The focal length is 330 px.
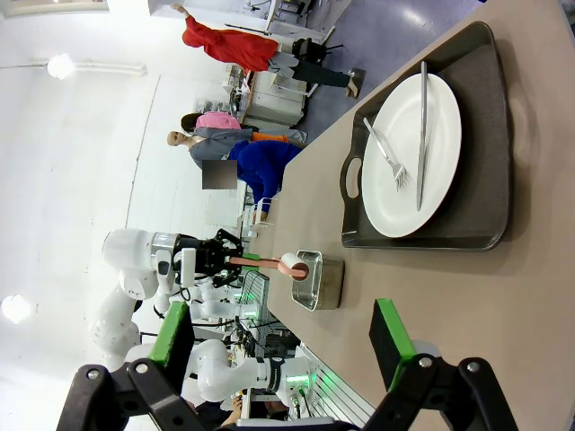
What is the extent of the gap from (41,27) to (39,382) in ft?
17.582

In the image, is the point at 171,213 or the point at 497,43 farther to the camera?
the point at 171,213

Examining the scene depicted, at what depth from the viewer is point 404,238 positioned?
48.3 cm

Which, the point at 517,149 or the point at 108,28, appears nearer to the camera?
the point at 517,149

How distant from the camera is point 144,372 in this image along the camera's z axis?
0.095 metres

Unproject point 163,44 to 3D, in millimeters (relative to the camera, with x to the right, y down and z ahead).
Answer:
(-1757, -2484, 3881)

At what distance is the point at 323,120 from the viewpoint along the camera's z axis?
3663 mm

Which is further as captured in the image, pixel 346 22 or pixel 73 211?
pixel 73 211

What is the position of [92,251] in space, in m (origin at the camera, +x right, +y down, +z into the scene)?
(-2.679, 0.417, 3.915)

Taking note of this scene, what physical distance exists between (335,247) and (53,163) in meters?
4.572

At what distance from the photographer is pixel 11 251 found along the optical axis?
347.5 centimetres

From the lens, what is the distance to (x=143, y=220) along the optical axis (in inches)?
162.88

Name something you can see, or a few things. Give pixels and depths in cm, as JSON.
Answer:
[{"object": "plate", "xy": [413, 153], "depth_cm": 46.6}]

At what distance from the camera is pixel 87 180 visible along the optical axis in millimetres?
3860

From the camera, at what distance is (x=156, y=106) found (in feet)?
13.570

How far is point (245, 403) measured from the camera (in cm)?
203.5

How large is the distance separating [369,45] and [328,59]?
1.137 metres

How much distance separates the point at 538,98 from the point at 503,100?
4.4 centimetres
